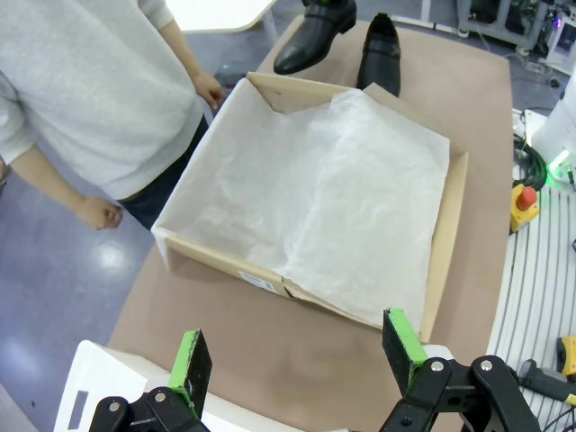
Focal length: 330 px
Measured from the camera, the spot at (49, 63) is 408 mm away.
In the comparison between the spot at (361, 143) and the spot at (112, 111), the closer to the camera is the spot at (361, 143).
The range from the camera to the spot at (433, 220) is 504 mm.
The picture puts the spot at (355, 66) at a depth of 683 mm.
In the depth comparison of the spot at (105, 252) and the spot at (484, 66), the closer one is the spot at (484, 66).
